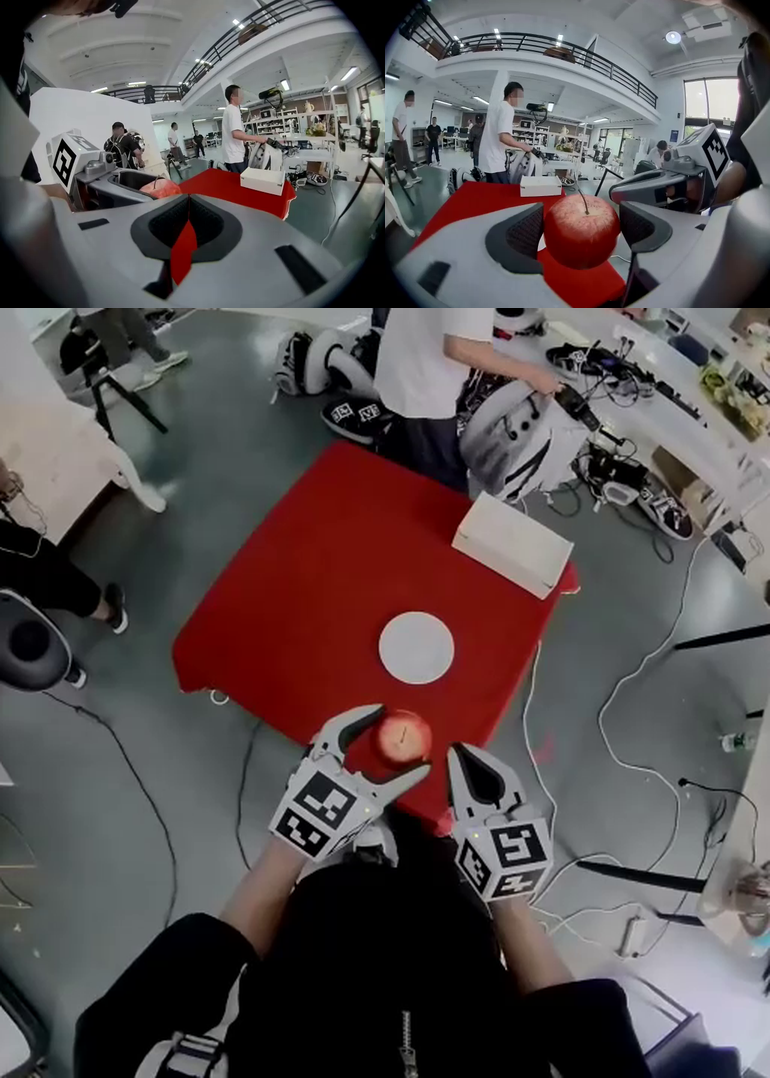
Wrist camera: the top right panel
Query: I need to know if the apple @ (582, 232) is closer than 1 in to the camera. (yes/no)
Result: no
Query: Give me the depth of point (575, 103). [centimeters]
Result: 375.2 cm
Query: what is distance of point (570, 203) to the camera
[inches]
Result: 3.1 in
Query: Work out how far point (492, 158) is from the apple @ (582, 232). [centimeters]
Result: 101.0 cm
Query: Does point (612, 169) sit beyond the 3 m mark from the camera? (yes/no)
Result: no
